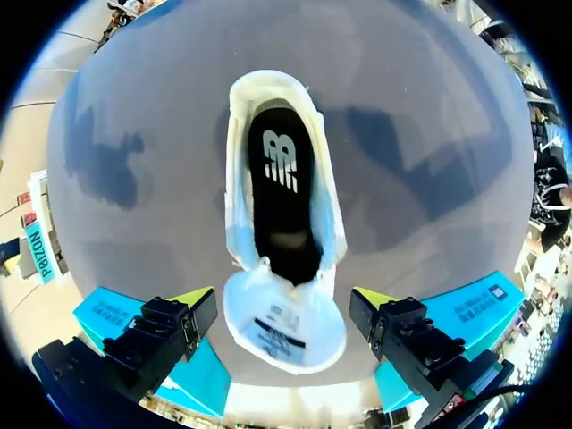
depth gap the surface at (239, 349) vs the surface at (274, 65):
15.0 centimetres.
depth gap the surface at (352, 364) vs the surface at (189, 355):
26.8 centimetres.
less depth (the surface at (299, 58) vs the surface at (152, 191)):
The surface at (299, 58).
